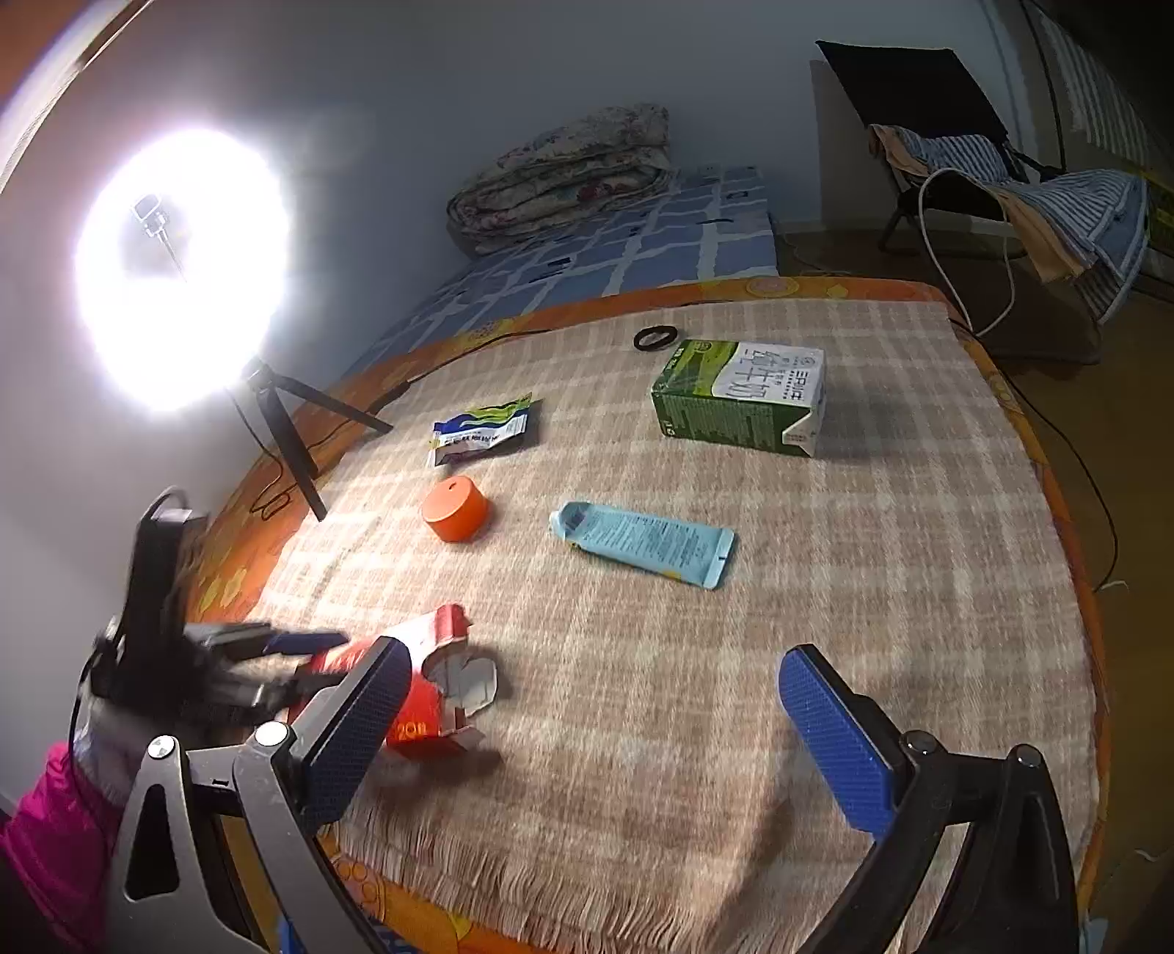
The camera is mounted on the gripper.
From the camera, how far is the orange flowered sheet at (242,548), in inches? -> About 20.2 inches.
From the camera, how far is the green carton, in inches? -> About 10.3 inches.
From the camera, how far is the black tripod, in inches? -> About 14.8 inches.
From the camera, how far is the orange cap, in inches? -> About 12.0 inches.
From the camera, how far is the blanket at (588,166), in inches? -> About 40.8 inches.
